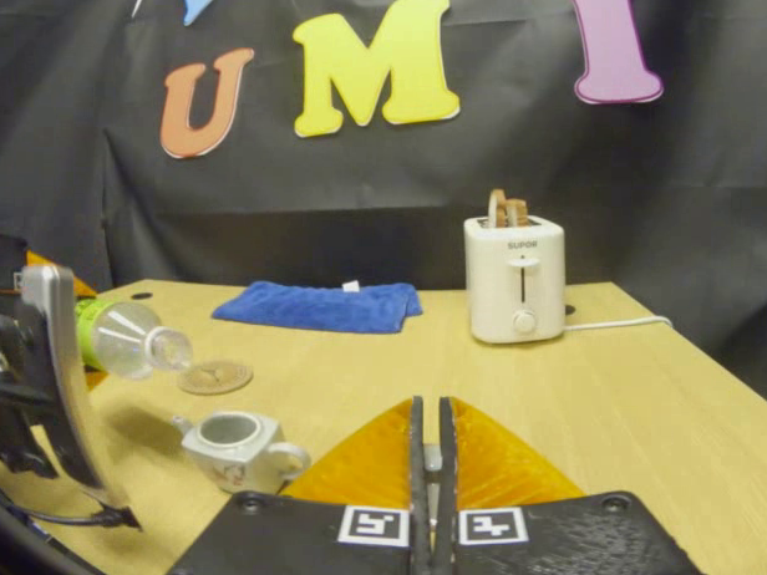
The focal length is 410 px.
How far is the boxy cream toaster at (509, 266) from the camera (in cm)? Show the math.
Physical size ~ 12.8 cm
Endpoints: (465, 269), (565, 264)
Size in the image = sqrt((565 - 465)**2 + (269 - 264)**2) = 100 px
Distance = focal length * physical size / size in the image = 410 * 12.8 / 100 = 52.5 cm
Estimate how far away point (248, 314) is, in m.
0.658
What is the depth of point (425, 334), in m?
0.587
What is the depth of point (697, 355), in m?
0.402
